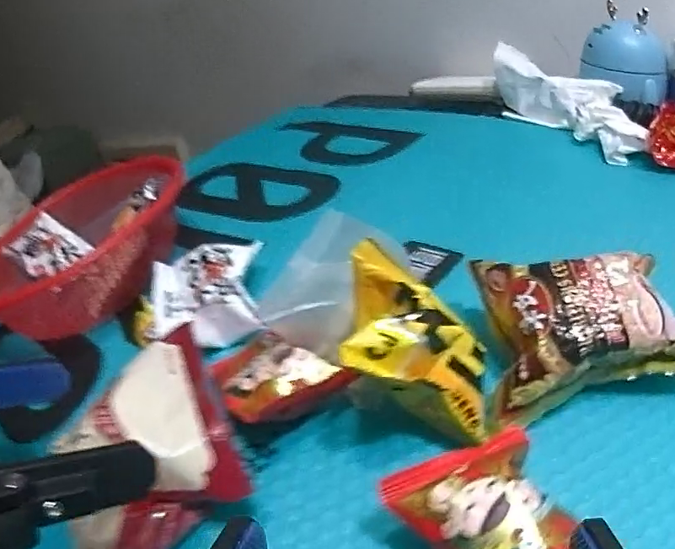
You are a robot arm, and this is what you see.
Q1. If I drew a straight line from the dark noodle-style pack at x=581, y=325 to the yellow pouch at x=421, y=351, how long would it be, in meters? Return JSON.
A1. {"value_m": 0.061}

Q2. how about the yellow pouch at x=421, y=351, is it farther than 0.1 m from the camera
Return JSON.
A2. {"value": true}

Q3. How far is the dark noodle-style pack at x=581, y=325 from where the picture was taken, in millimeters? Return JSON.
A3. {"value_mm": 172}

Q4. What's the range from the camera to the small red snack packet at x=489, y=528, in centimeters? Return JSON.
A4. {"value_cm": 12.2}

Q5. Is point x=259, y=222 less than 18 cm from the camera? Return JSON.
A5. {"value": false}

